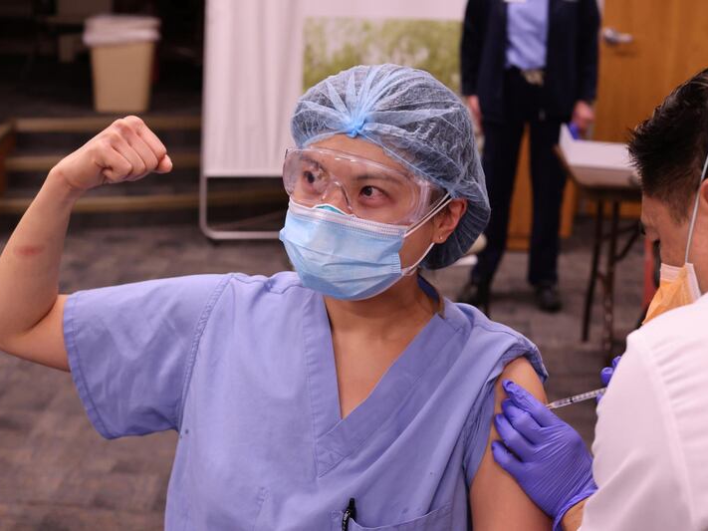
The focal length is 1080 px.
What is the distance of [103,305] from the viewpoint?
5.26 feet

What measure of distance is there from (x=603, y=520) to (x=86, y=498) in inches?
88.1

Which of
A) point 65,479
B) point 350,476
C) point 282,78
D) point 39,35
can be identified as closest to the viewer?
point 350,476

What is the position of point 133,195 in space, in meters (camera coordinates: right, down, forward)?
(-1.14, -0.36, 5.62)

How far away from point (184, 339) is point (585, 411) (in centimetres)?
232

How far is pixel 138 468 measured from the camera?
3228 millimetres

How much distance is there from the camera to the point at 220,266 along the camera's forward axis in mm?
5021

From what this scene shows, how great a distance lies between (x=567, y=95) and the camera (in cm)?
432

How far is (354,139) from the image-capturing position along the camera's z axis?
1.52 m

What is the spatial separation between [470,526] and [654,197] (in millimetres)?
564

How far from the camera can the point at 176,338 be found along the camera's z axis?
5.20 feet

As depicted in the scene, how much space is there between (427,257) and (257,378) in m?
0.34

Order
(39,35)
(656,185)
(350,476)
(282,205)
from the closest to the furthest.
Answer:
(656,185) → (350,476) → (282,205) → (39,35)

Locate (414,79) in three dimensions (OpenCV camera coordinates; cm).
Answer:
(9, -27, 155)

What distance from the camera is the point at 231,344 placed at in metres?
1.57

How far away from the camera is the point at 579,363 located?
405cm

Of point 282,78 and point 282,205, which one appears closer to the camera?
point 282,78

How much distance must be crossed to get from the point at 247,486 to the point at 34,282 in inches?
16.5

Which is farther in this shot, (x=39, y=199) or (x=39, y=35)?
(x=39, y=35)

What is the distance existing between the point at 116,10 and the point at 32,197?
110 inches

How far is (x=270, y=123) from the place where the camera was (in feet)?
16.6

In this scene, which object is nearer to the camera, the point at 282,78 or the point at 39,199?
the point at 39,199

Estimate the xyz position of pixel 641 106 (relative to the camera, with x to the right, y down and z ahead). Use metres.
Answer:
(1.53, -0.85, 5.77)
